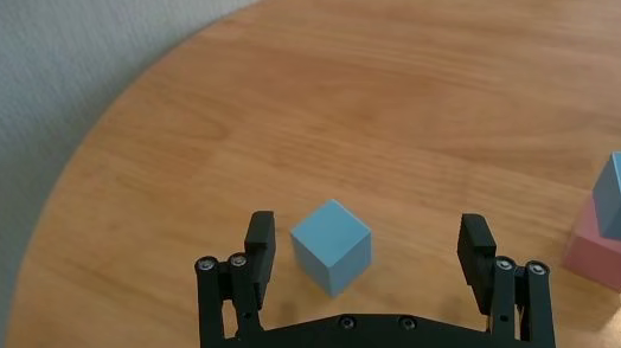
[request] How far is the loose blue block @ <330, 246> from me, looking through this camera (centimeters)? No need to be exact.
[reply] Depth: 23 cm.
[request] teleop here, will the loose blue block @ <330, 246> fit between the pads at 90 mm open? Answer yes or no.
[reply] yes
